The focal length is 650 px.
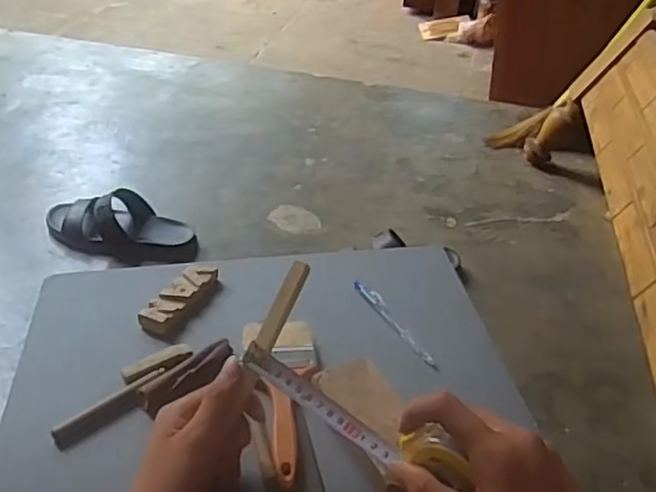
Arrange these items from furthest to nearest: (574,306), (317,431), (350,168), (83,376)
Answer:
(350,168) > (574,306) > (83,376) > (317,431)

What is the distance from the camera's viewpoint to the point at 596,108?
1.326 m

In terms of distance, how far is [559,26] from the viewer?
177.3 centimetres

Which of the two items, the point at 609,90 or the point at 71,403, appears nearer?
the point at 71,403

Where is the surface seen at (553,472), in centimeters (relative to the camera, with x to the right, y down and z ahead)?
(13.2, 13.3, 38.2)

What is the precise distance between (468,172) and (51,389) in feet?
3.600

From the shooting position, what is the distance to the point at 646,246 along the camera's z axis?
889 mm

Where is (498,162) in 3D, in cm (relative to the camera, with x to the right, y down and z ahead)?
(40.3, -19.7, 153.8)

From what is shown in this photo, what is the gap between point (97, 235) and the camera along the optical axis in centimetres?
114.8

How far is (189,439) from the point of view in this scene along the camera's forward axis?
0.466 metres

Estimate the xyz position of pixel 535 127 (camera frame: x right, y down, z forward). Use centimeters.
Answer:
(49.7, -28.4, 155.8)

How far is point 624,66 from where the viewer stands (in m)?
1.321

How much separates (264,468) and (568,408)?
576 millimetres

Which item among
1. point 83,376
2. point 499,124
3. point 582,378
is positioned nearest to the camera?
point 83,376

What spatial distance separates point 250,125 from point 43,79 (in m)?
0.685

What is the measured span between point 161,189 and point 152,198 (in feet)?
0.182

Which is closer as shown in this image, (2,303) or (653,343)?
(653,343)

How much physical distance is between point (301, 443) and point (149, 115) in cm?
127.7

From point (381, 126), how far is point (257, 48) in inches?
52.07

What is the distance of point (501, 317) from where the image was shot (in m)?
1.073

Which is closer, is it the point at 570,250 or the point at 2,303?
the point at 2,303

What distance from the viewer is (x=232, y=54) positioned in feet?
8.911

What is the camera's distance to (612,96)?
50.75 inches
